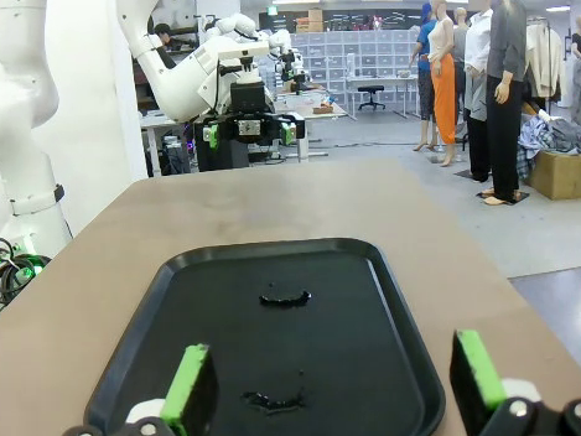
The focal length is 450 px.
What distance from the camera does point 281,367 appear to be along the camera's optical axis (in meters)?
0.34

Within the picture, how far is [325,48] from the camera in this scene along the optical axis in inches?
212.19

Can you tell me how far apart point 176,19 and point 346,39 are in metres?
2.17

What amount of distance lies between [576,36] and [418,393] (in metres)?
5.39

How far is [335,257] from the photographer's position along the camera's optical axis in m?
0.52

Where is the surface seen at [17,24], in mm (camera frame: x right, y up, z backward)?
(-495, 348, -662)

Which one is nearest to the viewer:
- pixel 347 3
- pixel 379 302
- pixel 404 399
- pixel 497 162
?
pixel 404 399

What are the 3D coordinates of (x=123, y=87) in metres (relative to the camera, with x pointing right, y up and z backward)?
(-0.726, 0.564, -1.814)

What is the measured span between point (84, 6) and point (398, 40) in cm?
463.8

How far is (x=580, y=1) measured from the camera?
5.03 metres

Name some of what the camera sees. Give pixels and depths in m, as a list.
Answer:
- tray (275, 330): 0.390 m

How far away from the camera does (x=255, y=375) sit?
1.101 ft

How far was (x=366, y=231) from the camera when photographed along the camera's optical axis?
59.3cm

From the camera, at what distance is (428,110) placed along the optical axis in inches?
172.10

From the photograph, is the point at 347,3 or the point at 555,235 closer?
the point at 555,235

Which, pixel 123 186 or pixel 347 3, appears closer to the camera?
pixel 123 186

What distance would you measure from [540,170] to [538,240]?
109.7 cm

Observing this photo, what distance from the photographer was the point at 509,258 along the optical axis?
7.816ft
